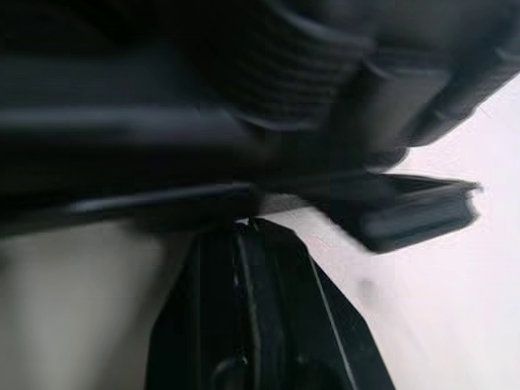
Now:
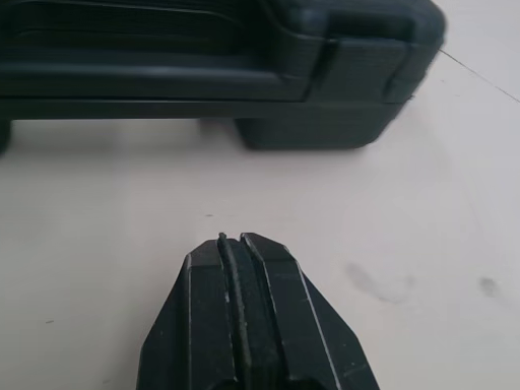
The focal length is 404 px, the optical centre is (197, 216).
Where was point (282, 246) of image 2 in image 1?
on the gripper
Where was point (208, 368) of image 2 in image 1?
on the gripper
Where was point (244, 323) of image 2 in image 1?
on the gripper
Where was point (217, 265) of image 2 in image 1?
on the gripper
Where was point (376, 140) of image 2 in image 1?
moved
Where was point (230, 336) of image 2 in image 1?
on the gripper
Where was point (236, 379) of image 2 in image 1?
on the gripper
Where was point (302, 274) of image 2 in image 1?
on the gripper
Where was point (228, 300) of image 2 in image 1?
on the gripper
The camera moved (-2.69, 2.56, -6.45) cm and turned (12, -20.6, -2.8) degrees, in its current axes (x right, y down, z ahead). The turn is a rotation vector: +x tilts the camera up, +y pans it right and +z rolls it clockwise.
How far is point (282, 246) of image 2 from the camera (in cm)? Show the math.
Same point in image 1: it moves with the camera, so can't triangulate
Depth ≈ 8.1 cm
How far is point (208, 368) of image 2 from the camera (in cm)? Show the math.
Same point in image 1: it moves with the camera, so can't triangulate
Depth ≈ 5.6 cm
